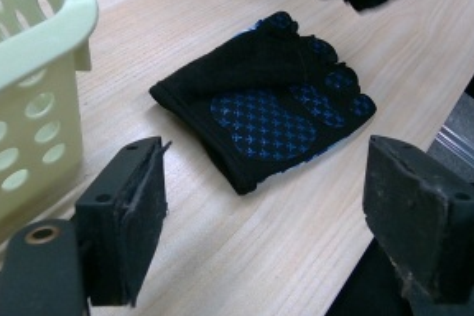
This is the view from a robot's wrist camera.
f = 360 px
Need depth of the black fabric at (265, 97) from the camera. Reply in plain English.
Somewhere near 0.187 m.

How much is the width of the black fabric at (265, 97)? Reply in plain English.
Around 0.076 m, I'd say.

